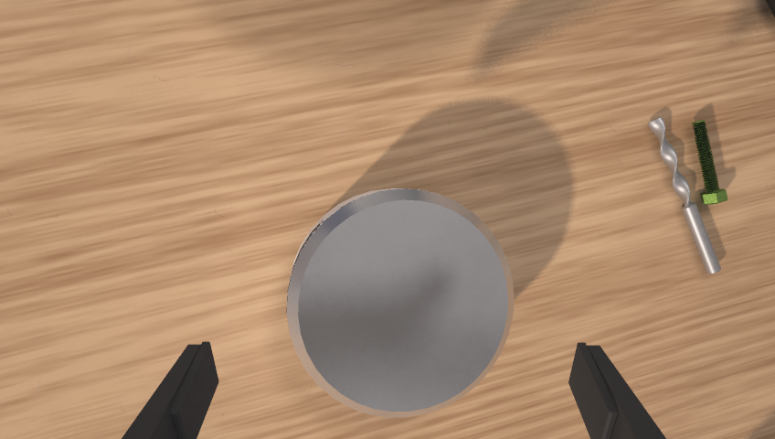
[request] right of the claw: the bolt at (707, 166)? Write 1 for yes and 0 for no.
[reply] 1
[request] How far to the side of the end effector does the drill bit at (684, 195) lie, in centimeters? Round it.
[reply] right 13 cm
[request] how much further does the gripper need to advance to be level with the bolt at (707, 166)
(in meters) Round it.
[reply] 0.12 m
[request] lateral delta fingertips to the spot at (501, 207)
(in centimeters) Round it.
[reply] right 5 cm
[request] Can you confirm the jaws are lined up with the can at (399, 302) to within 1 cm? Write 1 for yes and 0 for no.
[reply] 0
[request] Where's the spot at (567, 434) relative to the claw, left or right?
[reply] right
